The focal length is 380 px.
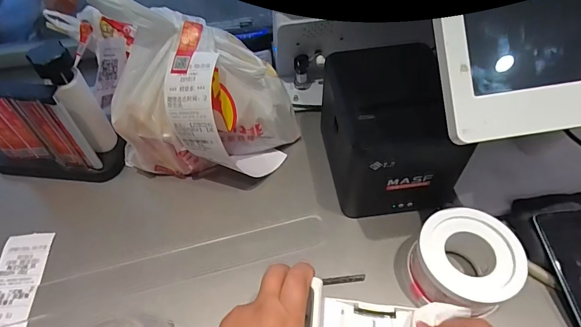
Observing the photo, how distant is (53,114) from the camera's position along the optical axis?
40.4 centimetres

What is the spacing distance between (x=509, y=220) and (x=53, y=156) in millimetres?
553

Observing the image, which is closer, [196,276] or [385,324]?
[385,324]

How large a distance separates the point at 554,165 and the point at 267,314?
387 mm

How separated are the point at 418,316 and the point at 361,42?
34.8cm

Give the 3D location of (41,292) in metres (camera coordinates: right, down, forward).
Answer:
(-0.271, 0.140, 0.405)

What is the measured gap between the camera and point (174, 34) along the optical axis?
0.391 meters

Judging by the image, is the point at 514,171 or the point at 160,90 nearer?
the point at 160,90

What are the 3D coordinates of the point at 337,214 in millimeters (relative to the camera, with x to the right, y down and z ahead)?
(54, 60, 452)

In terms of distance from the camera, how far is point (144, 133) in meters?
0.412

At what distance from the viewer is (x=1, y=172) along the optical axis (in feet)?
1.642

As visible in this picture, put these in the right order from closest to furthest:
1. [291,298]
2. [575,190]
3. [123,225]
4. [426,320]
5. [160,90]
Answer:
[291,298] → [426,320] → [160,90] → [575,190] → [123,225]

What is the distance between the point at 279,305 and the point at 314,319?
34 millimetres

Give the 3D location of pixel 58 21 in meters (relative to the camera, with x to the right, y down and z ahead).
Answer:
(-0.337, -0.207, 0.530)

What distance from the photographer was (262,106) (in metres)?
0.436

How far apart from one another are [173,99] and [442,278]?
0.305 meters

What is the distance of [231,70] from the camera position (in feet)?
1.351

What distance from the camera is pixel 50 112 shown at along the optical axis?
39.8 centimetres

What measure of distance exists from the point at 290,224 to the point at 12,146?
1.212 ft

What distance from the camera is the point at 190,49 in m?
0.391

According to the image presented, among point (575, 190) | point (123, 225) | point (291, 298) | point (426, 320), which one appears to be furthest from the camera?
point (123, 225)

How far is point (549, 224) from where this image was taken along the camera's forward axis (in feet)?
1.336

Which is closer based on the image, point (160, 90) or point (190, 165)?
point (160, 90)
